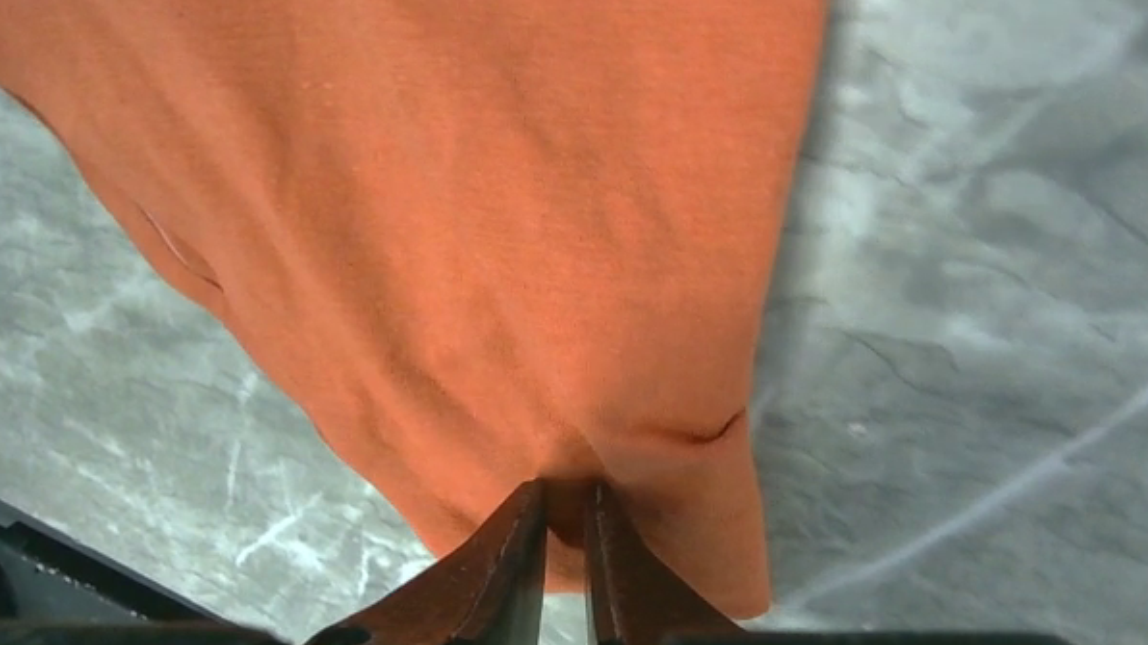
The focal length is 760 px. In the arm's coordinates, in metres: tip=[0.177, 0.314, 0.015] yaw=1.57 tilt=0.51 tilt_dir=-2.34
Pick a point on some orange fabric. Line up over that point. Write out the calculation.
Orange fabric: at (470, 189)
Spot straight below the gripper: (568, 494)
Offset right in the image ≈ -0.016 m
Offset up in the image ≈ 0.060 m
Image right, in the arm's axes = (cos(yaw), sin(yaw)) = (cos(1.57), sin(1.57)) = (0.001, 1.000)
Image up, in the arm's axes = (-sin(yaw), cos(yaw)) = (-1.000, 0.001)
Move = offset right × image right + offset up × image up = -0.016 × (0.001, 1.000) + 0.060 × (-1.000, 0.001) = (-0.060, -0.016) m
New position = tip + move = (0.177, 0.314) + (-0.060, -0.016) = (0.117, 0.298) m
Distance to move = √((-0.060)² + (-0.016)²) = 0.062 m
Lined up before moving (within 0.02 m)? 0.062 ≥ 0.02, so no
